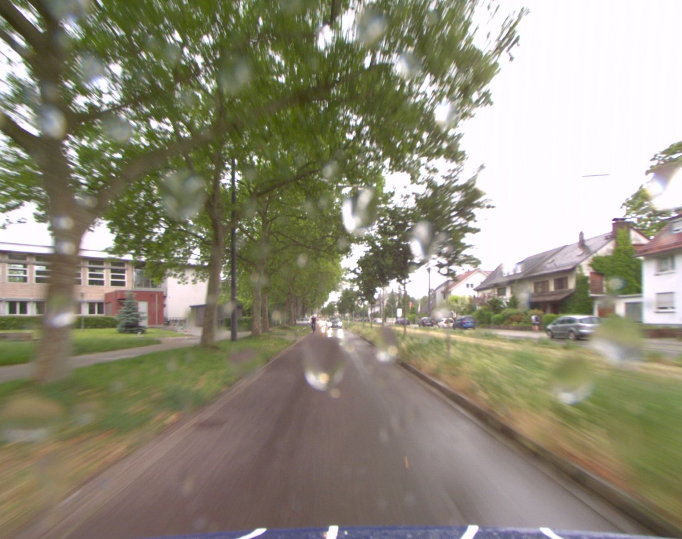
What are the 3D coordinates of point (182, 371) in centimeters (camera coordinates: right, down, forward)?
(-443, 288, 1119)

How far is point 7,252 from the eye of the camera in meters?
42.4

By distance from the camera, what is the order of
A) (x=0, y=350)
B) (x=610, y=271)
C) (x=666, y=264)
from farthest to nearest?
(x=610, y=271), (x=666, y=264), (x=0, y=350)

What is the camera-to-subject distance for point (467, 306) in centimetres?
6021

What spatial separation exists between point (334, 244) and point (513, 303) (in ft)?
94.5

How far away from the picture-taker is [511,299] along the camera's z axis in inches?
2131

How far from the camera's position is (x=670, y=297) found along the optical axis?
3078 centimetres

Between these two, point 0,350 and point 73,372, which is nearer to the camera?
point 73,372

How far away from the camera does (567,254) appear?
48.4 meters

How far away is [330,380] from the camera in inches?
415

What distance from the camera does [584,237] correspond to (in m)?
47.8

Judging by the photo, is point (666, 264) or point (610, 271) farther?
point (610, 271)

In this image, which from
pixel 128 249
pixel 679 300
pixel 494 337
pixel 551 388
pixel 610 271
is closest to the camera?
pixel 551 388

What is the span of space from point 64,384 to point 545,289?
1985 inches

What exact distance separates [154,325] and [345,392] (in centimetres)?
3992

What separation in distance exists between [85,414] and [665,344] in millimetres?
26652

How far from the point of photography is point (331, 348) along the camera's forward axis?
21.3 m

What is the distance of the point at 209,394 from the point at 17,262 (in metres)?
56.4

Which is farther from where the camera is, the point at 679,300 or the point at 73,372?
the point at 679,300

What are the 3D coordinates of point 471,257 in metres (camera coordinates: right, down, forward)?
(3.48, -0.27, 11.19)

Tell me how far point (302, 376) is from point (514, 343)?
55.8ft

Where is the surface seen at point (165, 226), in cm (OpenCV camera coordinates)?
(-1074, -249, 2553)

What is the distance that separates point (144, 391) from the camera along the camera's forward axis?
806 cm
